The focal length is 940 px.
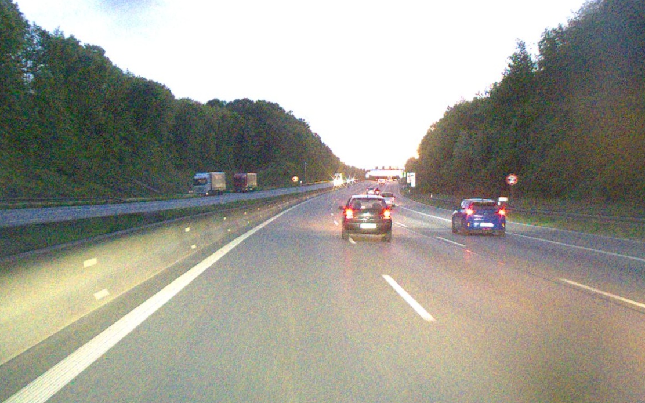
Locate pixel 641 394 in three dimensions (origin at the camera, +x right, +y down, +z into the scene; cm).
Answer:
(252, 145, 743)

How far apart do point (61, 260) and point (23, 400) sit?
167 inches

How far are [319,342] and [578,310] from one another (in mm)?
4902

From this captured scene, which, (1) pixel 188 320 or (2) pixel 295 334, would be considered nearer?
(2) pixel 295 334

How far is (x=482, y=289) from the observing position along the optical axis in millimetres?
15673

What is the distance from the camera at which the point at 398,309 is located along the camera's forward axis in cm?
1261

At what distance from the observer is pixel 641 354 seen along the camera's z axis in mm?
9389

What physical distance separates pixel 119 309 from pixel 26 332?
3.22 meters

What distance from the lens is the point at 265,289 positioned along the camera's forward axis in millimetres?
14909

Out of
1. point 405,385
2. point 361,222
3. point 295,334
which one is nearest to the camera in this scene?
point 405,385

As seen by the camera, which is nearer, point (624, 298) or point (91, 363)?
point (91, 363)

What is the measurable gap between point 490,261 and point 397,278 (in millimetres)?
5578

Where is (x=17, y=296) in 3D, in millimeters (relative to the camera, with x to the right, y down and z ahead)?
(-2951, 872, 9057)

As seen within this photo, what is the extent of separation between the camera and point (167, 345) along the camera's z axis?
961cm

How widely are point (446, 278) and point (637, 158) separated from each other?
55.4m

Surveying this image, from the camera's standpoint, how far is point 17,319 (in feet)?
29.5

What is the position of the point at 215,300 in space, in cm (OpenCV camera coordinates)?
(-153, 135, 1333)

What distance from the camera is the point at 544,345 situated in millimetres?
9985

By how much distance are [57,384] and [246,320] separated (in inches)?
161

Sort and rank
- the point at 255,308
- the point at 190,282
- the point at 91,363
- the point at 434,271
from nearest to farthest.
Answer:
the point at 91,363
the point at 255,308
the point at 190,282
the point at 434,271

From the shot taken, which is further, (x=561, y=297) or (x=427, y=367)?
(x=561, y=297)

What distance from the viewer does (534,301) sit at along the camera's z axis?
14.0m

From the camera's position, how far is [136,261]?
51.4 feet
